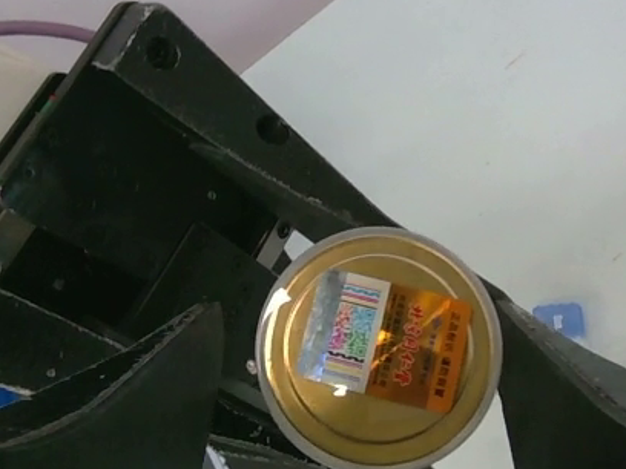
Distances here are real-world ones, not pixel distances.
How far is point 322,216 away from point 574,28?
0.548 metres

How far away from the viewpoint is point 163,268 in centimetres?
18.5

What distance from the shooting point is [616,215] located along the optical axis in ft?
1.666

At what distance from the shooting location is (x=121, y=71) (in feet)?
0.503

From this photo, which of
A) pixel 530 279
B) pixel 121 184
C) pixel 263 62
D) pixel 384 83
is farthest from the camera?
pixel 263 62

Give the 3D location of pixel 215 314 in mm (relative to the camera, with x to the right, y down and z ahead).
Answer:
(-22, 19, 141)

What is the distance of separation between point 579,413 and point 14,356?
128 millimetres

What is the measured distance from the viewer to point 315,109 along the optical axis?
0.693m

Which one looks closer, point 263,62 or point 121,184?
point 121,184

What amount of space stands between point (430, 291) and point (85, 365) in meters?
0.096

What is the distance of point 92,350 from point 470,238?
0.450 metres

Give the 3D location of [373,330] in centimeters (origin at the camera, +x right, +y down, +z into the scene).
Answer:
(1.1, 1.7, 10.5)

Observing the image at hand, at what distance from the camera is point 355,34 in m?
0.716

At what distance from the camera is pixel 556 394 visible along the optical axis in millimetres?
97

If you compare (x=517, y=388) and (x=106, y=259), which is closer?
(x=517, y=388)

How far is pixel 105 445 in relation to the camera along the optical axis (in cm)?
8.3

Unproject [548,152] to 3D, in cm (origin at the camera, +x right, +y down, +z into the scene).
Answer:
(22.5, -7.8, 55.8)

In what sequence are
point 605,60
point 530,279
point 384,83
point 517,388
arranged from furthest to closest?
point 384,83
point 605,60
point 530,279
point 517,388

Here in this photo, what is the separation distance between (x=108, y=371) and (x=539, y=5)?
0.653 metres

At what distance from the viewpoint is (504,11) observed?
644mm

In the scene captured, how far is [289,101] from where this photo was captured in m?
0.715

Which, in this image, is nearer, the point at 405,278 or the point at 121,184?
the point at 405,278

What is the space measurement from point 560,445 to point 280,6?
0.763 meters
